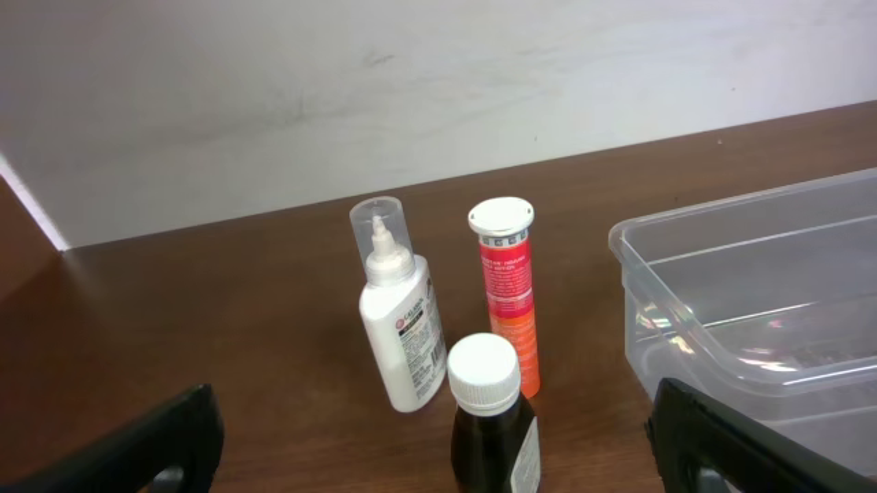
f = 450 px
Relative to the gripper, the white bottle at (398, 300) is on the left.
As the camera sees it, getting the white cap at (483, 356) to the dark bottle at (495, 440) takes a move of 0.5 cm to the right, 3.5 cm down and 0.0 cm forward.
the on-screen vertical direction for getting the white bottle at (398, 300) to the dark bottle at (495, 440) is down
